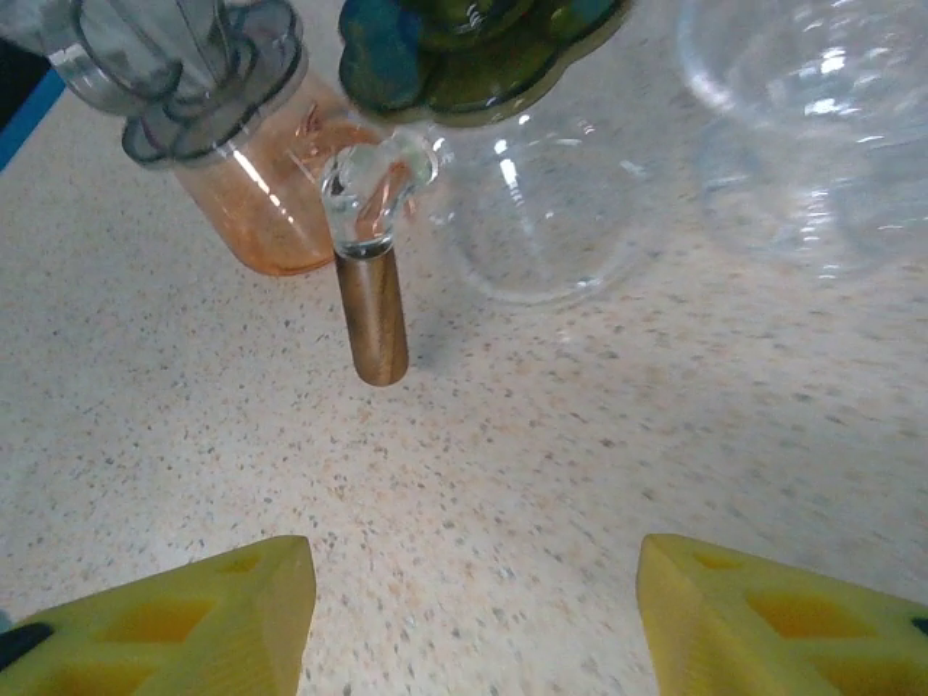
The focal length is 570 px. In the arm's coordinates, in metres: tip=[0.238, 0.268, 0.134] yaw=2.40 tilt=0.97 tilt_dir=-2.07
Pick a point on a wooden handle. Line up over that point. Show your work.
Wooden handle: at (369, 282)
Where the gripper would land: (590, 604)
Gap right in the picture ≈ -0.052 m
Gap up in the picture ≈ 0.096 m
Picture right, in the arm's axes = (cos(yaw), sin(yaw)) = (cos(2.40), sin(2.40)) = (-0.737, 0.675)
Picture up, in the arm's axes = (-sin(yaw), cos(yaw)) = (-0.675, -0.737)
Move = gap right * picture right + gap up * picture up = -0.052 * (-0.737, 0.675) + 0.096 * (-0.675, -0.737) = (-0.026, -0.106) m
Goal = tip + move = (0.238, 0.268) + (-0.026, -0.106) = (0.212, 0.162) m
Length of the move = sqrt((-0.026)^2 + (-0.106)^2) = 0.109 m
Already lined up (within 0.02 m)? 0.109 >= 0.02, so no
